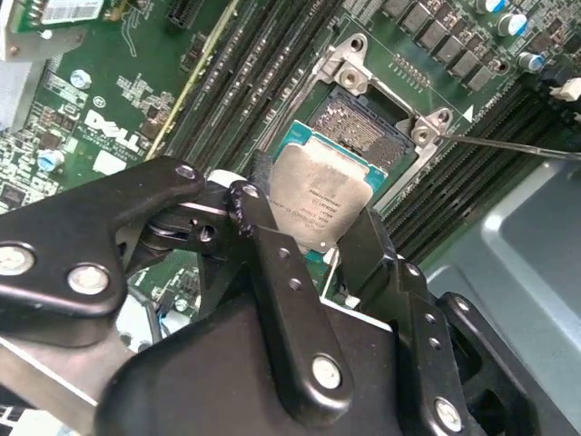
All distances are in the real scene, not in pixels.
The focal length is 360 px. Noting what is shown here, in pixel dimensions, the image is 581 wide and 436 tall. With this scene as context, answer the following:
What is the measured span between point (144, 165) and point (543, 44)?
17.8 centimetres

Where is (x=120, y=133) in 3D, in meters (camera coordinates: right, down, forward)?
(-0.083, -0.041, 0.176)

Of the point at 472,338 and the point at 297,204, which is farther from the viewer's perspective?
the point at 297,204

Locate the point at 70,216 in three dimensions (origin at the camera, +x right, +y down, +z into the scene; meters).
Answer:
(-0.043, 0.000, 0.069)

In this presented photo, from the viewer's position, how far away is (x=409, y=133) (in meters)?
0.179

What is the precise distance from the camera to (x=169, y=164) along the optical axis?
102mm

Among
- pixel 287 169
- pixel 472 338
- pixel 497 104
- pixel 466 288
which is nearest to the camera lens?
pixel 472 338

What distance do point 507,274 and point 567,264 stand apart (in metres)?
0.026

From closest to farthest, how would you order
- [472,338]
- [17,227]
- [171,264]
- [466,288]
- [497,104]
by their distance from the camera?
[17,227], [472,338], [497,104], [466,288], [171,264]

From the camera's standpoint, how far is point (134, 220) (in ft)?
0.264

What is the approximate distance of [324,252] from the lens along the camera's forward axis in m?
0.161

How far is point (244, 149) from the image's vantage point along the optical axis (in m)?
0.181

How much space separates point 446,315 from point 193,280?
156mm

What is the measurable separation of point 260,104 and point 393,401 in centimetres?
13.7

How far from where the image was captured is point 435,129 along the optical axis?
175mm

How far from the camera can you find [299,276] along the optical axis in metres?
0.081

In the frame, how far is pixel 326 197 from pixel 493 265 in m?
0.109

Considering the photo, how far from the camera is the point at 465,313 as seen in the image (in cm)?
10.8

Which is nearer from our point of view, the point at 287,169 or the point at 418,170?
the point at 287,169

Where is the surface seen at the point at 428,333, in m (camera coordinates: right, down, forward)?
(0.034, 0.029, 0.087)

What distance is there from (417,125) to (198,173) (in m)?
0.116

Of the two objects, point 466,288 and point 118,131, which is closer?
point 118,131

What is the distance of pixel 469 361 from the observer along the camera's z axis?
102mm
